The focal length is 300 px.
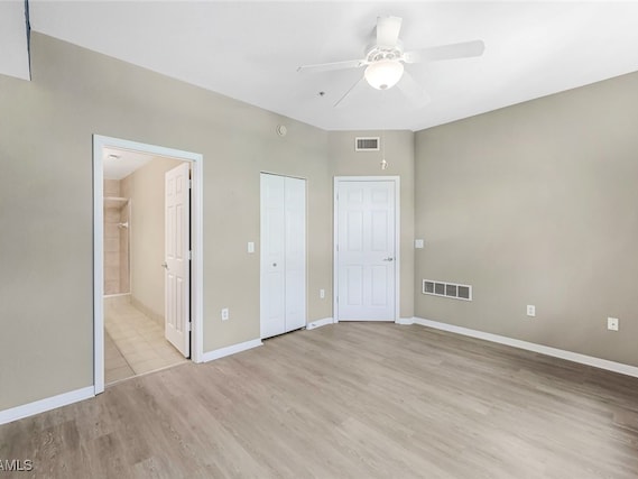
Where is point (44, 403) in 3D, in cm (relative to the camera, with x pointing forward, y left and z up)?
(221, 205, -122)

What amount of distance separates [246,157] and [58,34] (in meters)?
1.76

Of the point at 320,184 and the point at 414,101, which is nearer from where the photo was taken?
the point at 414,101

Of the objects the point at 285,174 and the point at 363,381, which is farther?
the point at 285,174

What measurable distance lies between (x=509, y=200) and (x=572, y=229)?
0.68 metres

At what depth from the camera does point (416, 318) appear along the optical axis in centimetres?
446

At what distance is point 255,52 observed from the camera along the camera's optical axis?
8.06ft

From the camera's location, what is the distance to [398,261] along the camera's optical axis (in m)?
4.44

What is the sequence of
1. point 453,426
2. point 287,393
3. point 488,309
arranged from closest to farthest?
point 453,426
point 287,393
point 488,309

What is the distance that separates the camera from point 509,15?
6.78 ft

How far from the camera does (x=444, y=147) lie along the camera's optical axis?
4.19 meters

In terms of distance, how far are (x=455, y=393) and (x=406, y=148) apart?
324 centimetres

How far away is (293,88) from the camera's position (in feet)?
10.1

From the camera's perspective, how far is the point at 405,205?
4.45 m

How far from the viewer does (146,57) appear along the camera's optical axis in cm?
252

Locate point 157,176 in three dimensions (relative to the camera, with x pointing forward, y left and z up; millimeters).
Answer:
(4496, 2436, 946)

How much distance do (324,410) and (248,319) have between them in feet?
5.00

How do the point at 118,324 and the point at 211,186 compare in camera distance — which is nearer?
the point at 211,186

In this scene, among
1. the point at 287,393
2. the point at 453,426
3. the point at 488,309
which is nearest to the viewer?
the point at 453,426

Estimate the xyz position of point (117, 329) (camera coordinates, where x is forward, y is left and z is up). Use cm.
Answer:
(415, 282, -125)

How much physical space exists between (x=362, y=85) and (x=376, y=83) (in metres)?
1.04

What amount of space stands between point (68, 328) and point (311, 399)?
198 centimetres

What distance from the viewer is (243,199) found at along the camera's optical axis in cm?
344
